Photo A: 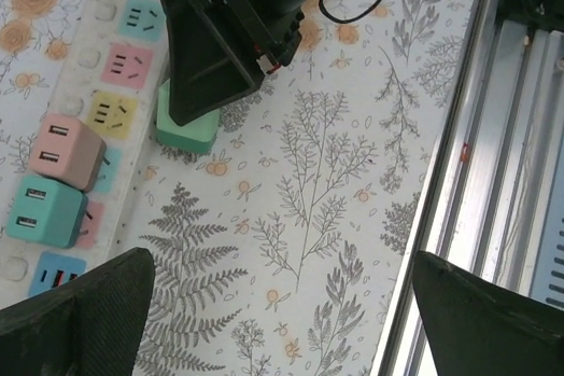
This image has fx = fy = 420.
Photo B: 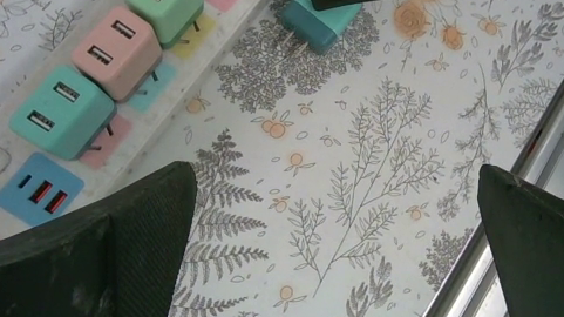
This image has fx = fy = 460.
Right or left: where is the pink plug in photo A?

left

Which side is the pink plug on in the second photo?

left

